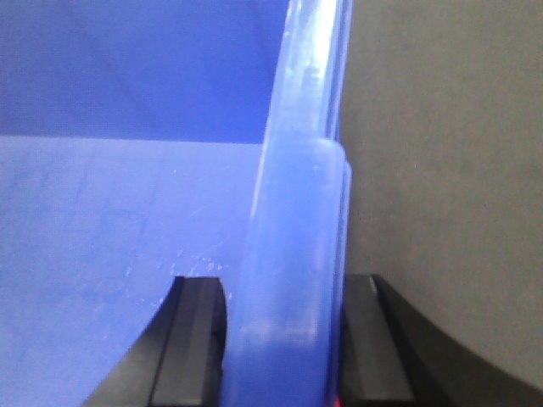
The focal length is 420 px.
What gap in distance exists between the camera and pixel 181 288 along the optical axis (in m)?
0.101

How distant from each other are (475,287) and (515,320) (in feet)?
0.149

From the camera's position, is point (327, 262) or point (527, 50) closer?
point (327, 262)

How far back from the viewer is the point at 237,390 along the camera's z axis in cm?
8.5

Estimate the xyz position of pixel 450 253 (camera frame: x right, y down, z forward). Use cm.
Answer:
(19.6, 7.0, 46.2)

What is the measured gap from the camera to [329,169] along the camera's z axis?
10.2 centimetres

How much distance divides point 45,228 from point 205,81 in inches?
6.50

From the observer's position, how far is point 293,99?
112 millimetres

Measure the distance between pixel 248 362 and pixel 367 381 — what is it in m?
0.023

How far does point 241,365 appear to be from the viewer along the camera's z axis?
0.085m

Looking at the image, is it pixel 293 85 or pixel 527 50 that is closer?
pixel 293 85

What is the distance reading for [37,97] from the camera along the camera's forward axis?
293 millimetres

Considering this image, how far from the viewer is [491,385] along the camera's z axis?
6.4 centimetres

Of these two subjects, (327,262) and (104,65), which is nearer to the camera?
(327,262)

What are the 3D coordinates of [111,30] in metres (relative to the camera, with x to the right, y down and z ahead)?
(-0.086, -0.086, 0.227)

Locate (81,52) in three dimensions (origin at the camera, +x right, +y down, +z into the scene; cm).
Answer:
(-11.0, -8.0, 24.5)

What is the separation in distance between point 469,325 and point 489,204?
0.475 feet

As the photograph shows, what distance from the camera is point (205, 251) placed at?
0.280 m

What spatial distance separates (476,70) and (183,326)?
0.632 metres

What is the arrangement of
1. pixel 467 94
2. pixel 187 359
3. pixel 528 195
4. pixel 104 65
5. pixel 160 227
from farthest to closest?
1. pixel 467 94
2. pixel 528 195
3. pixel 160 227
4. pixel 104 65
5. pixel 187 359

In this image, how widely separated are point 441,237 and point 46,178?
398 mm

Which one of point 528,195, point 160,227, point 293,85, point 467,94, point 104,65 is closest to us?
point 293,85

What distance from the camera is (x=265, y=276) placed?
9.0 centimetres
